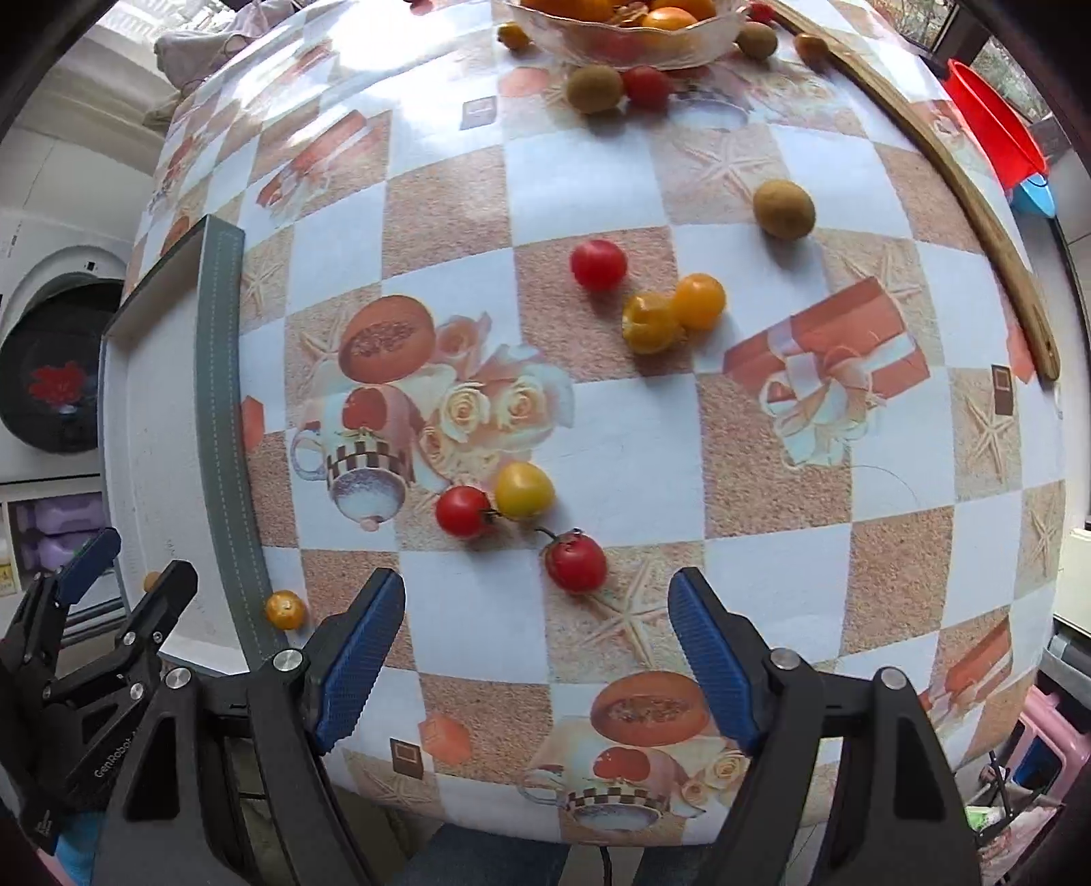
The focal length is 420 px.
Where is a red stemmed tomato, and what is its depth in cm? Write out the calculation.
Pixel: (577, 561)
Edges: (568, 531), (583, 593)
Apparent size = sqrt((583 - 568)^2 + (593 - 531)^2) = 64 px
Actual size: about 2.4 cm
Depth = focal length * actual size / apparent size = 420 * 2.4 / 64 = 15.8 cm
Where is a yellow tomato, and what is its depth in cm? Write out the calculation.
Pixel: (523, 490)
Edges: (507, 465), (537, 518)
Apparent size = sqrt((537 - 507)^2 + (518 - 465)^2) = 61 px
Actual size: about 2.2 cm
Depth = focal length * actual size / apparent size = 420 * 2.2 / 61 = 15.1 cm
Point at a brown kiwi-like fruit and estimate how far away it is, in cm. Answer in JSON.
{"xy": [783, 207], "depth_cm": 11.7}
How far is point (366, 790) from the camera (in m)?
0.194
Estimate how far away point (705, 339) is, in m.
0.148
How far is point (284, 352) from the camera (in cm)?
19.4
